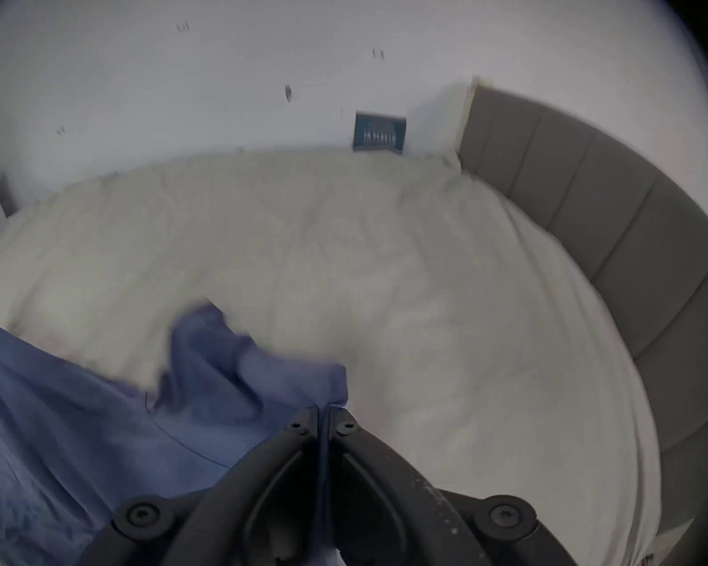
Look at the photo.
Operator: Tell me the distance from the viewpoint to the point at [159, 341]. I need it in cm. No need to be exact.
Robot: 21 cm
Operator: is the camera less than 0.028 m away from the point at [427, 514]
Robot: no
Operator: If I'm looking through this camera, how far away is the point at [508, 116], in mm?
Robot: 502 mm
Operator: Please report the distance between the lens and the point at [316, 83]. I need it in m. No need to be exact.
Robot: 0.64 m
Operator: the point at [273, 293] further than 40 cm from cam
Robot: no
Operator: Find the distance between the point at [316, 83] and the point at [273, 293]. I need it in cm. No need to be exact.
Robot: 74 cm
